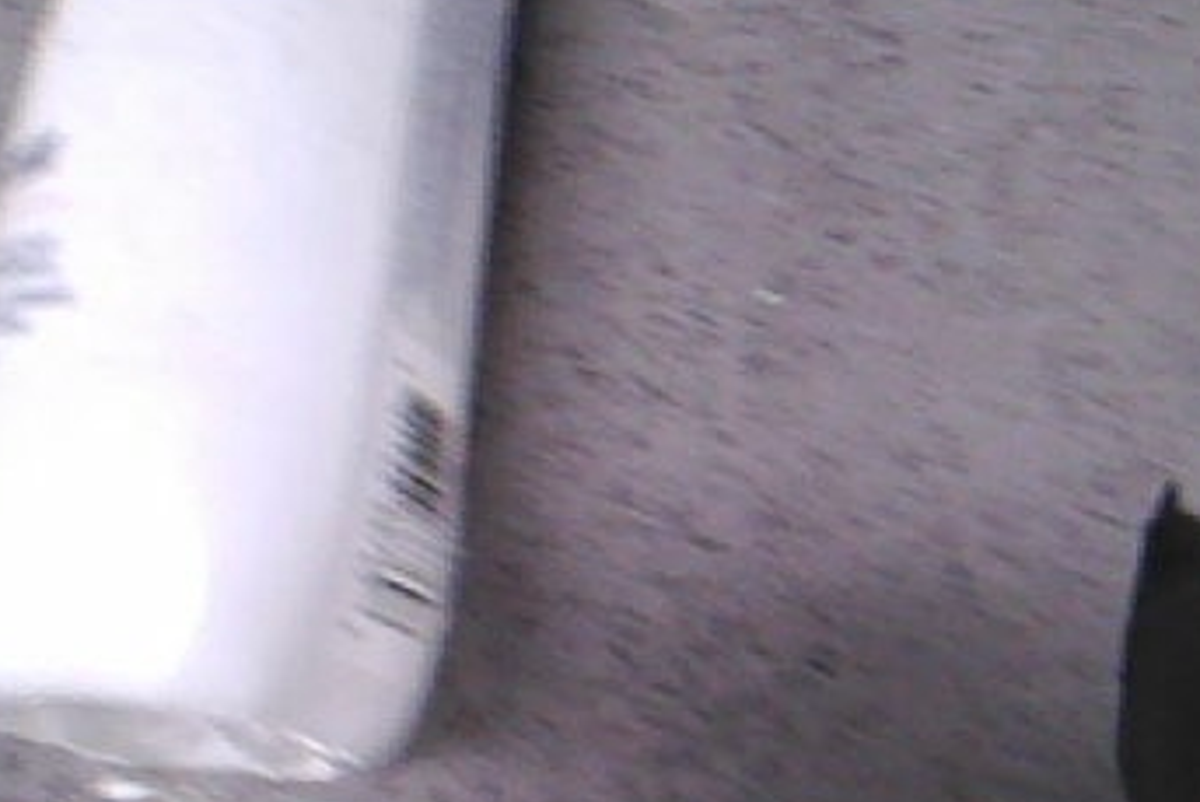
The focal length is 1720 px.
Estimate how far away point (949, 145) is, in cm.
31.0
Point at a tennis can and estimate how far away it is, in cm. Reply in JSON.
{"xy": [208, 390], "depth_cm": 22.2}
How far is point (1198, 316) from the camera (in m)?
0.292
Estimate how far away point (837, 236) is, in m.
0.303
